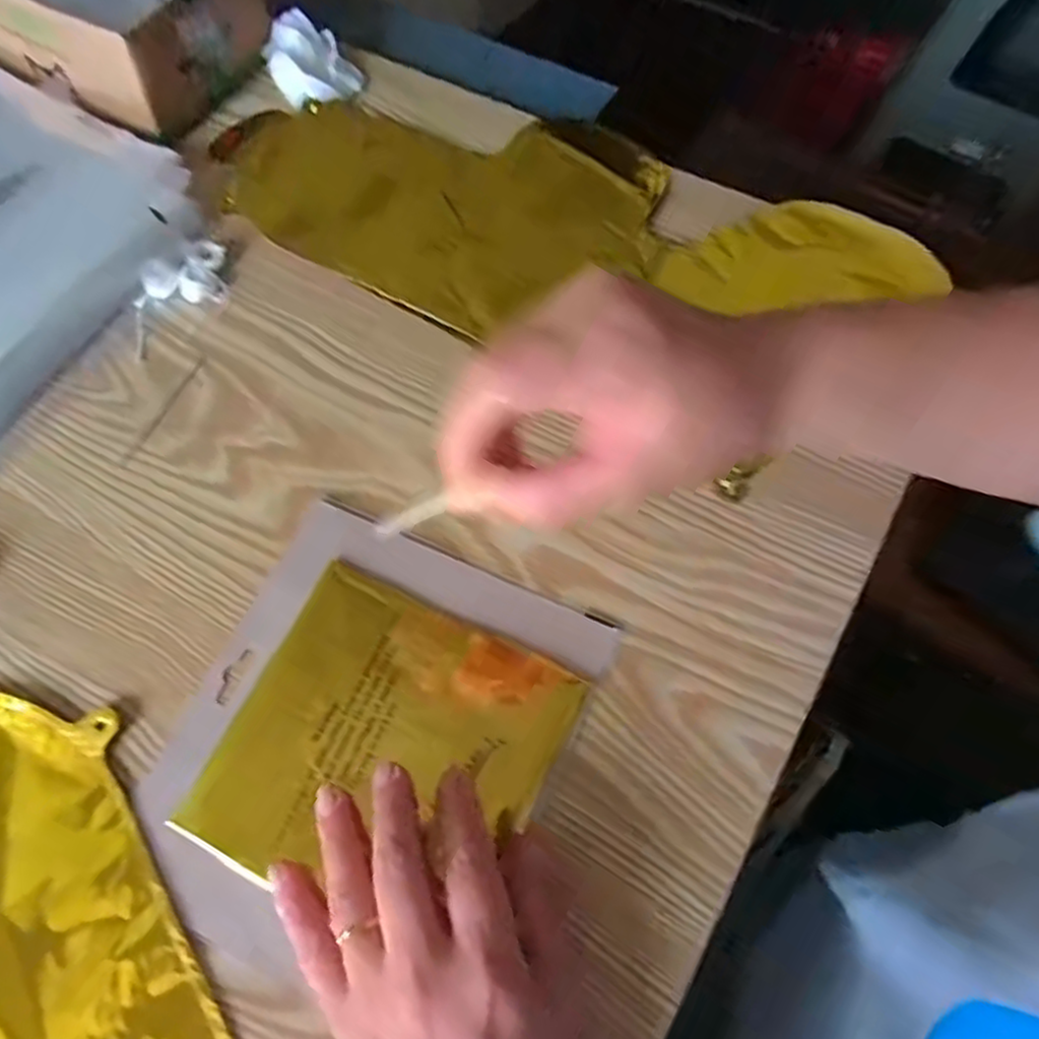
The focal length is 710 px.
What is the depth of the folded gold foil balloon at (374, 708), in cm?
31.2
